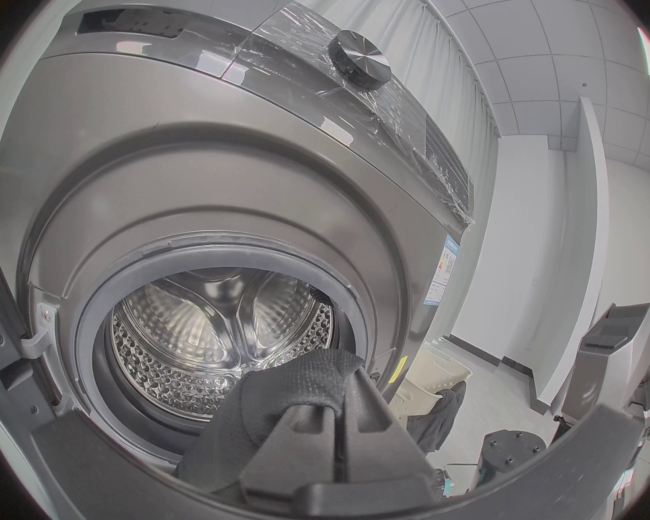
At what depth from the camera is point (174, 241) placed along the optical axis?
104 millimetres

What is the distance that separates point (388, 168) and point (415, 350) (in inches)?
11.77

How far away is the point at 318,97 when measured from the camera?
114mm

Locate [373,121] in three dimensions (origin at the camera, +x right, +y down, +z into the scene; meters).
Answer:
(0.040, -0.118, 0.137)

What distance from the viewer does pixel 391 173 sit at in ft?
0.55

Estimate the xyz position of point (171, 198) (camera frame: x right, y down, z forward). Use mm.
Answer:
(-100, -39, 102)

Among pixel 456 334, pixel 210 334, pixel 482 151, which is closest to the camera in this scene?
pixel 210 334

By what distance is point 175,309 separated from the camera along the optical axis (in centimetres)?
36.6

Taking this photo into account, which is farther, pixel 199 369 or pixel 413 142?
pixel 199 369

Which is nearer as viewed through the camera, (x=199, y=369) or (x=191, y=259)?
(x=191, y=259)

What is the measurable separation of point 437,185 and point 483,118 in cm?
239.0

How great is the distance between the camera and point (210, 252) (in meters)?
0.12

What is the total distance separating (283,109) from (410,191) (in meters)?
0.14

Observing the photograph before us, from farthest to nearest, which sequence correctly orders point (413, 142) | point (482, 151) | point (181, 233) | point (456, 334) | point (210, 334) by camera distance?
1. point (456, 334)
2. point (482, 151)
3. point (210, 334)
4. point (413, 142)
5. point (181, 233)

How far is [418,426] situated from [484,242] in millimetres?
2226

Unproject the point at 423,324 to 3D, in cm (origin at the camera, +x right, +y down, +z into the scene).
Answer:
(16.2, 10.8, 28.4)

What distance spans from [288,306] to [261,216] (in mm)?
417

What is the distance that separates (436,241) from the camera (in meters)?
0.24

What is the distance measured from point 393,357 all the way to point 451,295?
5.884 feet

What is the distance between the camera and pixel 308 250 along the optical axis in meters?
0.16

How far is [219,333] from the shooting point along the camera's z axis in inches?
16.69

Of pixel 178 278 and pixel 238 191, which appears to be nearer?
pixel 238 191

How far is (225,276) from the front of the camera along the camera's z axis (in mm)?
393
